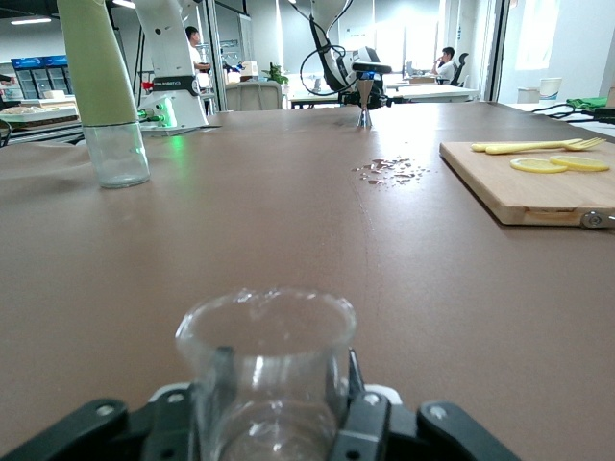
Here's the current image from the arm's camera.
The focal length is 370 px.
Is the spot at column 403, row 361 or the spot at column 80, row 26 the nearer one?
Going with the spot at column 403, row 361.
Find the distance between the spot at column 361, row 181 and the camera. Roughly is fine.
Roughly 47 cm.
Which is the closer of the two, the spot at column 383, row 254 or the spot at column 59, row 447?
Should be the spot at column 59, row 447.
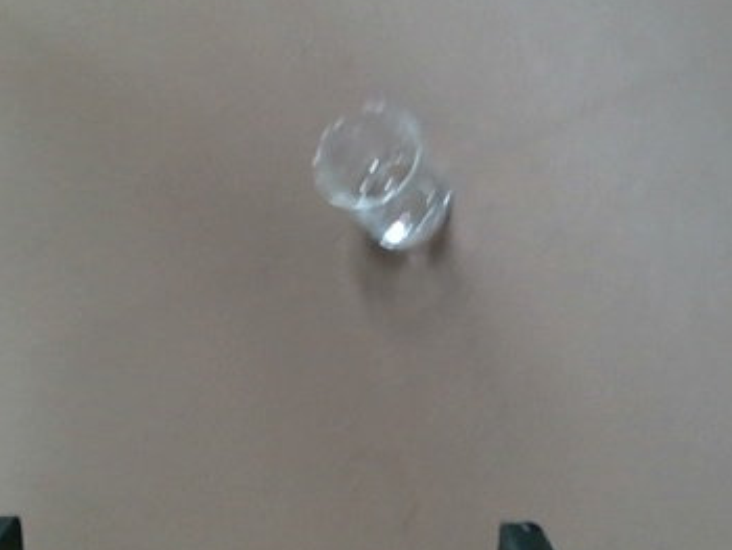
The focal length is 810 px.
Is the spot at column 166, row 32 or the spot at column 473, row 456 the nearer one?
Going with the spot at column 473, row 456.
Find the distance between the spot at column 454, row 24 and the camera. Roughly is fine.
Roughly 43 cm.
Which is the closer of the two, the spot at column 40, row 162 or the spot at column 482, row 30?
Should be the spot at column 482, row 30.
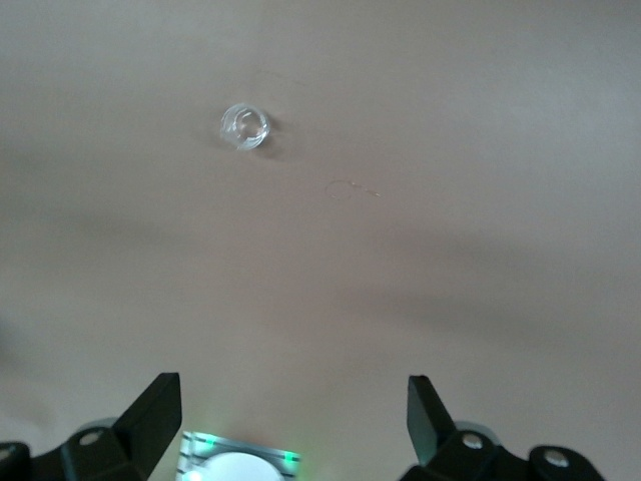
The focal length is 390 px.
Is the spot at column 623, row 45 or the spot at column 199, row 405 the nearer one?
Going with the spot at column 623, row 45.
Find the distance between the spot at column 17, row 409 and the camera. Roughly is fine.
Roughly 62 cm.
